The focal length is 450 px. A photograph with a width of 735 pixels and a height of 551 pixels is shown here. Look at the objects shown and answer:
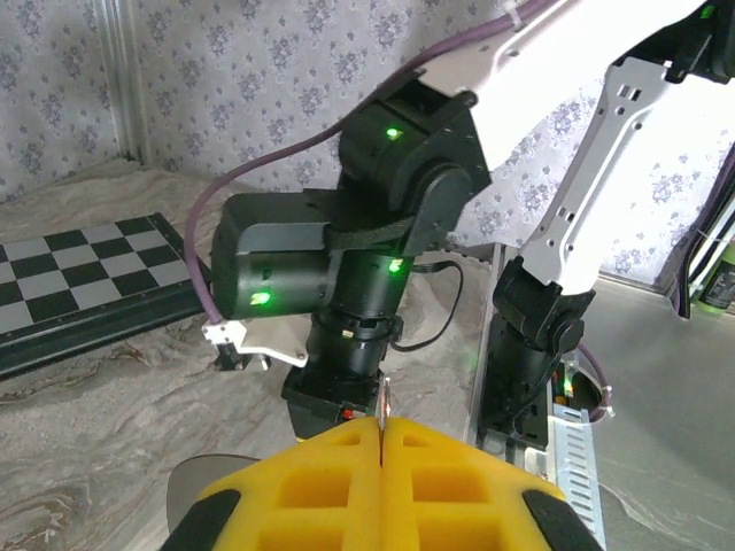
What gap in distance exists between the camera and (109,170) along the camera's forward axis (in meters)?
0.80

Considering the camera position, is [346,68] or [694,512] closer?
[694,512]

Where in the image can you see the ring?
(387,397)

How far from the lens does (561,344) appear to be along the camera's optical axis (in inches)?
17.01

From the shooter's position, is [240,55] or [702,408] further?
[240,55]

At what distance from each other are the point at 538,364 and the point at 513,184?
36.5cm

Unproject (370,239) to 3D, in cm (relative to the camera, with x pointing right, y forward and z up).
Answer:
(-0.2, 25.4, 2.1)

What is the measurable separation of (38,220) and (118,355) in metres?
0.32

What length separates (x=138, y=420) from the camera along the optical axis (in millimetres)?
405

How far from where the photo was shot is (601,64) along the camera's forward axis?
0.906 feet

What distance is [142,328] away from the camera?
0.49 metres

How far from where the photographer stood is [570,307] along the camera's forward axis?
425 mm

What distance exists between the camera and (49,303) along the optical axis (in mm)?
450

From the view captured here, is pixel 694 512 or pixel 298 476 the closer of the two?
pixel 298 476

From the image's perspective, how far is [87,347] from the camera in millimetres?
457

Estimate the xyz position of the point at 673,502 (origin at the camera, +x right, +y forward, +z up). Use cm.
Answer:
(28.3, 41.9, -21.3)

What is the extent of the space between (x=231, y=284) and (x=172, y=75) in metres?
0.74

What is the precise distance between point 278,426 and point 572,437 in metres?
0.30
